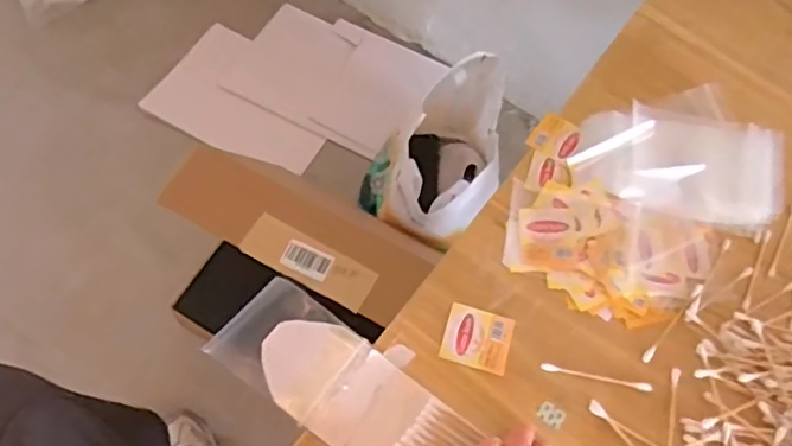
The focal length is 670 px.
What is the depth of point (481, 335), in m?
0.459
